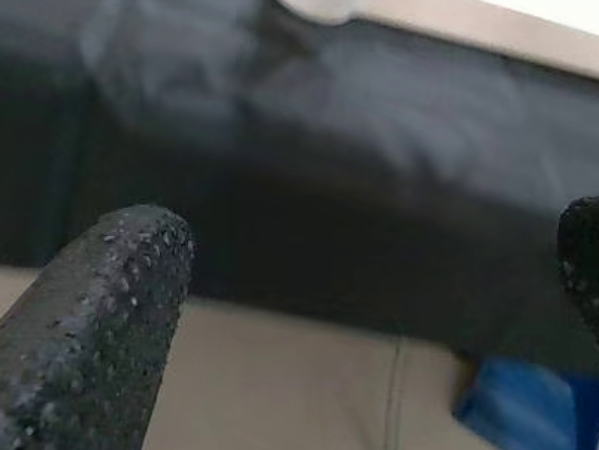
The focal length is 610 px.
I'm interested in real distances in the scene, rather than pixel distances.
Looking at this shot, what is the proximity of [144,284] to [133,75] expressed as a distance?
15.9 centimetres

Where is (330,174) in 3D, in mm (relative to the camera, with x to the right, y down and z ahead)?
(13, -20, 235)

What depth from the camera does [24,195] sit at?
23.1 cm

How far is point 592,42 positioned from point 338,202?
0.22m

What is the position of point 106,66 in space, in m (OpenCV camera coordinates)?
(-0.070, -0.058, 0.219)

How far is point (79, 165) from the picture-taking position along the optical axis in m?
0.22

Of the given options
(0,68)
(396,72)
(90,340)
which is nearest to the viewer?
(90,340)

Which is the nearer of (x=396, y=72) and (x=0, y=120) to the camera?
(x=0, y=120)

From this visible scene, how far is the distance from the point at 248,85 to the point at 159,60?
36 mm

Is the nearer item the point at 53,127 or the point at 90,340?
the point at 90,340

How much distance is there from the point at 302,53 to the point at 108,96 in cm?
9.6

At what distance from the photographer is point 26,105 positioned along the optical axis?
0.695ft

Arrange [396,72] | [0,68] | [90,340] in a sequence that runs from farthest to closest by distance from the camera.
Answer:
[396,72] → [0,68] → [90,340]

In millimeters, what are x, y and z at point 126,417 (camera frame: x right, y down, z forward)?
(-20, 22, 73)

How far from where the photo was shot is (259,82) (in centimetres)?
24.5

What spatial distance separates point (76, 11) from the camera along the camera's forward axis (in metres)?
0.23

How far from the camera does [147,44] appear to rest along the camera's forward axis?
237 millimetres

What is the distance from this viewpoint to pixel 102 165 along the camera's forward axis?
22.3 centimetres

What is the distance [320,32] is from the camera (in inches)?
11.51

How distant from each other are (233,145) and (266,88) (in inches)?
1.26

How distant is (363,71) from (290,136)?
0.07 m

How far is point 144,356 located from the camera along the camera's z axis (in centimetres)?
8.0

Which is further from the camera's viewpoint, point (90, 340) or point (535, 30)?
point (535, 30)
